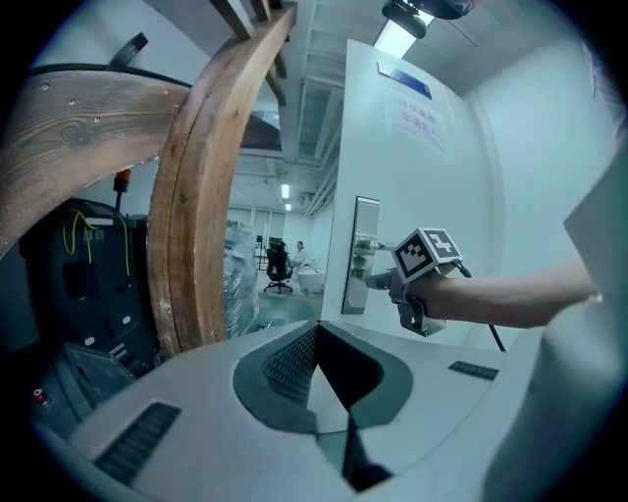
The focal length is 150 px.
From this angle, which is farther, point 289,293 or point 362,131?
point 289,293

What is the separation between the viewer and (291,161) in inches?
90.72

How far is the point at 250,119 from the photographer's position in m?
0.663

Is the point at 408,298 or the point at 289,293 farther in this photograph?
the point at 289,293

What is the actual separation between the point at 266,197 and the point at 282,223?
74.8 centimetres

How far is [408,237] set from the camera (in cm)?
20.9

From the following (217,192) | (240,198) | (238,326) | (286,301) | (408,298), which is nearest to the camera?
(408,298)

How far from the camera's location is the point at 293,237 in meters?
3.600

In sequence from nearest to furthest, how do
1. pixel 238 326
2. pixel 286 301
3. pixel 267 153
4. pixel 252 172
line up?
pixel 238 326 < pixel 267 153 < pixel 286 301 < pixel 252 172

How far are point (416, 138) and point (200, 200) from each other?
2.175ft

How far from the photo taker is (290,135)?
160.0 centimetres

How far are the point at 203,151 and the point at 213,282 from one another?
0.316 meters

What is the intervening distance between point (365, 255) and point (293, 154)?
7.649ft

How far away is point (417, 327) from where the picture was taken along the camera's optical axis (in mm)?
195

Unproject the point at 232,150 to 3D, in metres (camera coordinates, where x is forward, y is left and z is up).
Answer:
(0.329, 0.229, 0.272)

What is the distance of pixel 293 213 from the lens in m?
3.544

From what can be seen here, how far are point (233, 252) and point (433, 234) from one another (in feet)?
2.857

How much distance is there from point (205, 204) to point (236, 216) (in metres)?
3.957

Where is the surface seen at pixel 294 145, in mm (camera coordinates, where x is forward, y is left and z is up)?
(1832, 295, 1477)

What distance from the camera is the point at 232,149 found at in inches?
12.94

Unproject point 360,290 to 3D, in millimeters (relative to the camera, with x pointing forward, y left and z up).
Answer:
(391, -123, -113)

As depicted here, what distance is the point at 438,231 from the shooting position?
192mm

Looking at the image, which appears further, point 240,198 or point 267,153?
point 240,198
